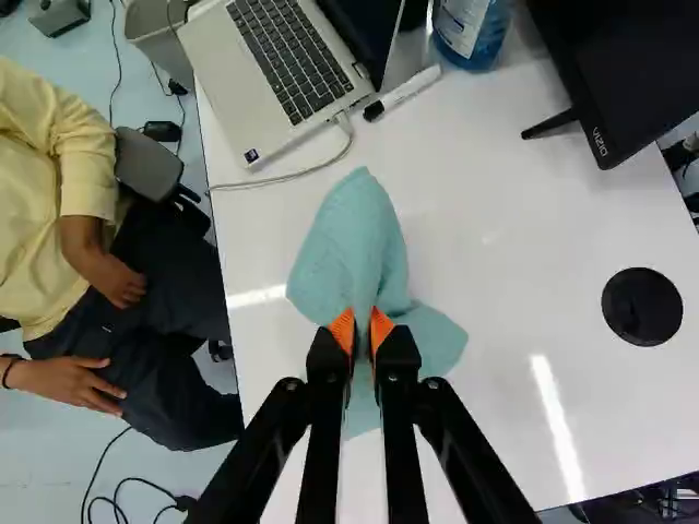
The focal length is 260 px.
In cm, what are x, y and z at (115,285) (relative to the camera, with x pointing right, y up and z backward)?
(-46.6, -2.5, -49.1)

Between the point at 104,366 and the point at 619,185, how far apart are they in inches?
37.22

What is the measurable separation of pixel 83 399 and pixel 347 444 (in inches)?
23.24

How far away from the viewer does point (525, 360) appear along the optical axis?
0.295 m

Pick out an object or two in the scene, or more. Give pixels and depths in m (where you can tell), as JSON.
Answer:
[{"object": "white label", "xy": [461, 19], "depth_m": 0.303}, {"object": "blue plastic bottle", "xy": [475, 56], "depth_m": 0.332}, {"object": "soft blue-green cloth towel", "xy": [352, 234]}, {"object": "flat white table", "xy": [514, 229], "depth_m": 0.318}]

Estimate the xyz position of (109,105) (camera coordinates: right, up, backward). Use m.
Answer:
(-1.449, 0.972, -1.466)

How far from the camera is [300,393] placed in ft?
0.396

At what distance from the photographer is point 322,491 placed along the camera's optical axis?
82 millimetres

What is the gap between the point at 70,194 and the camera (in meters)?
0.433

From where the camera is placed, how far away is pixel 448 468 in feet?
0.344

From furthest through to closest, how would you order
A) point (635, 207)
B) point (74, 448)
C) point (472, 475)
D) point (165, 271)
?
point (74, 448), point (165, 271), point (635, 207), point (472, 475)

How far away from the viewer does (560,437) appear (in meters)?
0.280

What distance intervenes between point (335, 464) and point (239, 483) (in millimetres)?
32

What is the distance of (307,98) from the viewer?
1.211 feet

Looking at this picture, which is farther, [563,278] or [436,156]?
[436,156]

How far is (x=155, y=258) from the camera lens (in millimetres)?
555

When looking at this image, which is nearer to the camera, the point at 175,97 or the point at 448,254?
the point at 448,254

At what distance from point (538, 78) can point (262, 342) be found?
1.661 ft
